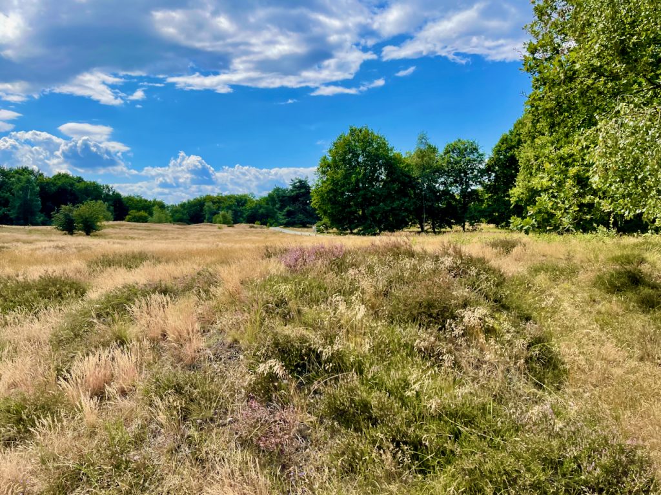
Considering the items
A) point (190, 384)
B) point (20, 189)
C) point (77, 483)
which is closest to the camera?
point (77, 483)

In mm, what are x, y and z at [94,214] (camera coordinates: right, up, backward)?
(-34124, 4808, -45750)

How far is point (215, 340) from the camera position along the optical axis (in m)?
4.55

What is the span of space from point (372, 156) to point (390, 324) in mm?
38523

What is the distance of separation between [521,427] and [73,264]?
12504mm

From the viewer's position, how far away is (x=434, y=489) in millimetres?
2348

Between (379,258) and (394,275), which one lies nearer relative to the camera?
(394,275)

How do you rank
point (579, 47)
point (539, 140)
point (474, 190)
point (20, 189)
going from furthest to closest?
point (20, 189)
point (474, 190)
point (539, 140)
point (579, 47)

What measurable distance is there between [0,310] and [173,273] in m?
3.17

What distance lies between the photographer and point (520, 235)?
16.3 m

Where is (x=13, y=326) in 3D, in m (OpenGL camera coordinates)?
(-5.52, -1.38, -5.51)

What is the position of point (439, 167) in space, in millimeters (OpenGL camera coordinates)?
(14560, 10758, -42344)

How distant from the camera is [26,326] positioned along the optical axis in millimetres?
5352

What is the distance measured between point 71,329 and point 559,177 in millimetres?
10967

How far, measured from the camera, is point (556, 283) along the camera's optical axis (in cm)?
716

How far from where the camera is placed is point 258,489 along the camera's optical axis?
238 centimetres

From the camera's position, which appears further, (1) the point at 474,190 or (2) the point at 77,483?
(1) the point at 474,190

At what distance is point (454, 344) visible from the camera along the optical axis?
4258 mm

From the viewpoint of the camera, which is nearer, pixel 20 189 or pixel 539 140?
pixel 539 140

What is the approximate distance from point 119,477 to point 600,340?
19.6ft

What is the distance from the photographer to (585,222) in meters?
11.4

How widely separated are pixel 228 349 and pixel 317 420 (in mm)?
1818

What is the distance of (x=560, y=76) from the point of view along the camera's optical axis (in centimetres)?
758
